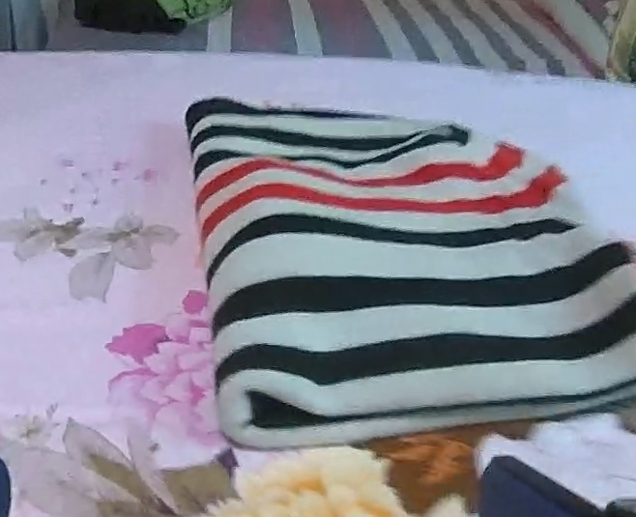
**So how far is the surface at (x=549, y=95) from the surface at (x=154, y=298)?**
~46.2 cm

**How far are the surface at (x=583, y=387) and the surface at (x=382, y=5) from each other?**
About 170.0 cm, straight-line.

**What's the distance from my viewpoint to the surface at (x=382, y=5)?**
Its depth is about 183.4 cm.

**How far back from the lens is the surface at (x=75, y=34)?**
It's 157.0 cm away.

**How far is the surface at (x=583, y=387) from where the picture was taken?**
Roughly 30.1 cm from the viewpoint.

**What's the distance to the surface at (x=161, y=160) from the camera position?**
50.9 cm, roughly.

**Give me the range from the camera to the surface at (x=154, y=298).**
Maybe 37.7 cm.

